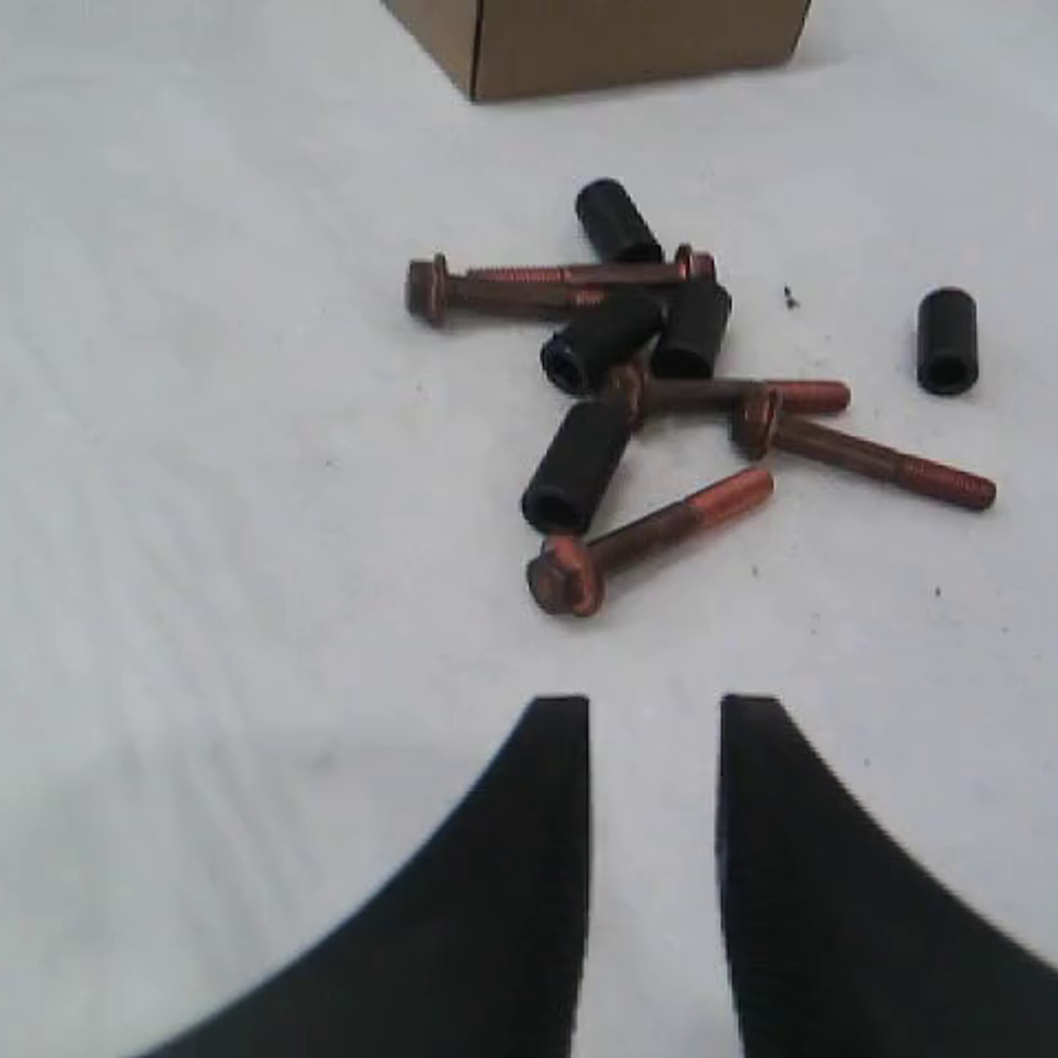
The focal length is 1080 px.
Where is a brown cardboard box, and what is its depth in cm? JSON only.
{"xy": [503, 49], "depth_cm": 37.2}
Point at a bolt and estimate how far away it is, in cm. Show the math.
Position in the image: (763, 428)
Edges: (735, 412), (965, 508)
Span in the image = sqrt((965 - 735)^2 + (508 - 412)^2) = 249 px
True span: about 6.9 cm
Distance from the camera = focal length * true span / span in the image = 1080 * 6.9 / 249 = 29.9 cm
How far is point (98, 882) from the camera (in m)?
0.188
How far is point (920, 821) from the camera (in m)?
0.229
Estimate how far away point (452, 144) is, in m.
0.364
